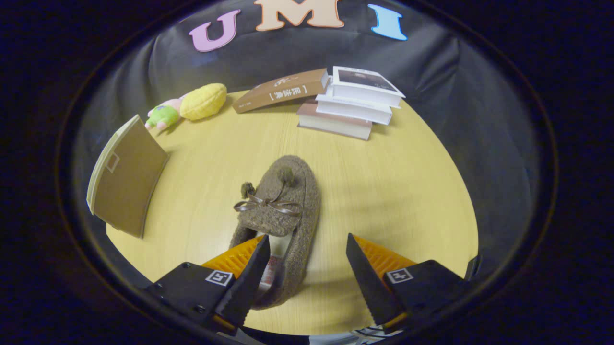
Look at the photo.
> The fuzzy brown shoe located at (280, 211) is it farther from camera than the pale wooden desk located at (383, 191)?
No
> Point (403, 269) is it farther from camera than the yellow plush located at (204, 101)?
No
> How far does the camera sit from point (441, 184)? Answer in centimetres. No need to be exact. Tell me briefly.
The z-distance from the camera to point (441, 184) is 27cm.
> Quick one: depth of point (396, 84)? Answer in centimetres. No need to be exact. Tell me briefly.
From where the picture was taken, point (396, 84) is about 52cm away.
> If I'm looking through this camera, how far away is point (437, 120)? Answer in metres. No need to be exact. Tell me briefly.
Measured from the camera, point (437, 120) is 0.62m away.
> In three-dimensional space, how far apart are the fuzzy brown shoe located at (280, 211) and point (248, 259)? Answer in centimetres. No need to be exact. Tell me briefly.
The fuzzy brown shoe located at (280, 211) and point (248, 259) are 7cm apart.
